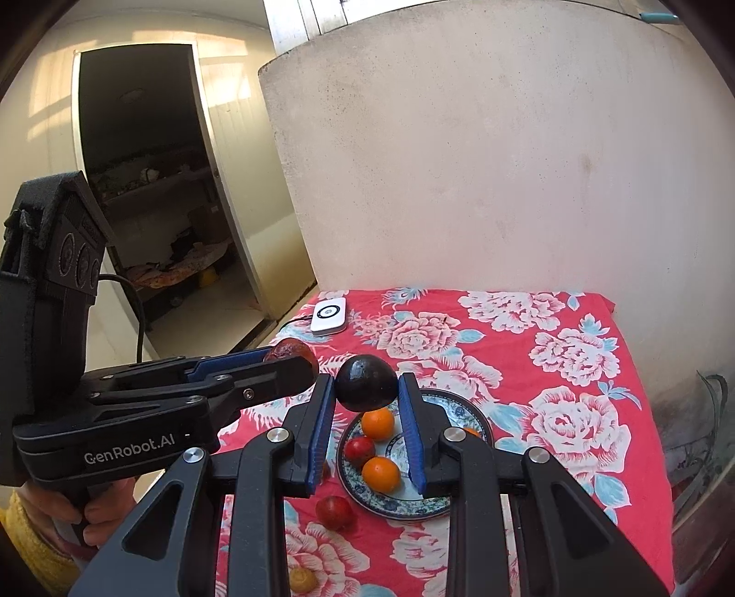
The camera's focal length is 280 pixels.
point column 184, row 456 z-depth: 2.4 inches.
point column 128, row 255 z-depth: 88.6 inches.
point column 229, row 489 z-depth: 2.5 inches.
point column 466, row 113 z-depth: 12.7 inches.
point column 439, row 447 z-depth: 3.0 inches.
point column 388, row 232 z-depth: 18.8 inches.
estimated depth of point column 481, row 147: 13.6 inches.
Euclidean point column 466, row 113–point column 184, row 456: 18.2 inches.
